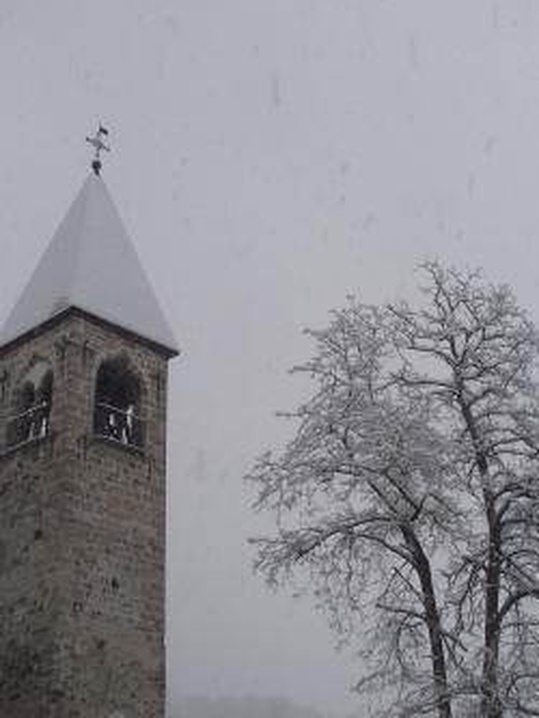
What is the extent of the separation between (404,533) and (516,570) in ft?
6.93

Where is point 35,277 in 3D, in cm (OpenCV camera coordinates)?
(-635, -223, 3042)

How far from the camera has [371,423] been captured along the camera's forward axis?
20.6 metres

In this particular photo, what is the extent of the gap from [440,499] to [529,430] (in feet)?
7.05

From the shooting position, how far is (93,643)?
24313 millimetres

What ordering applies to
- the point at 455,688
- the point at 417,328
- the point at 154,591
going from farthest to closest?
1. the point at 154,591
2. the point at 417,328
3. the point at 455,688

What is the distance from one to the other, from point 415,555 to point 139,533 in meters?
8.30

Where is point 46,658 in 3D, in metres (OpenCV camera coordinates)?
(-4.70, 6.32, 23.68)

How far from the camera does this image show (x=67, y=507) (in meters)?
25.1

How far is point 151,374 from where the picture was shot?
28739mm

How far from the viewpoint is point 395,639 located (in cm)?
1993

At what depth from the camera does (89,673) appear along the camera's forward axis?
23.9 meters

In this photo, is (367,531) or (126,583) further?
(126,583)

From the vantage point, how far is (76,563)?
80.9 feet

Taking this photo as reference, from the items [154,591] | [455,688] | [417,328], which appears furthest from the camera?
[154,591]

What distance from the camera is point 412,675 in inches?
774

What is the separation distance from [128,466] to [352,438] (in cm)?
777

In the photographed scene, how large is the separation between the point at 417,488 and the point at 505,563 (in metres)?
2.07

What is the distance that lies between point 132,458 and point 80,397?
1.94 metres

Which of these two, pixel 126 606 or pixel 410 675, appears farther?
pixel 126 606

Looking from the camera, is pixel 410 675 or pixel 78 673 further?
pixel 78 673

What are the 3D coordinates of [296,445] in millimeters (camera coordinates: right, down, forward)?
(527, 1670, 21515)

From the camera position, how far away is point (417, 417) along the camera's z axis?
20.7 metres
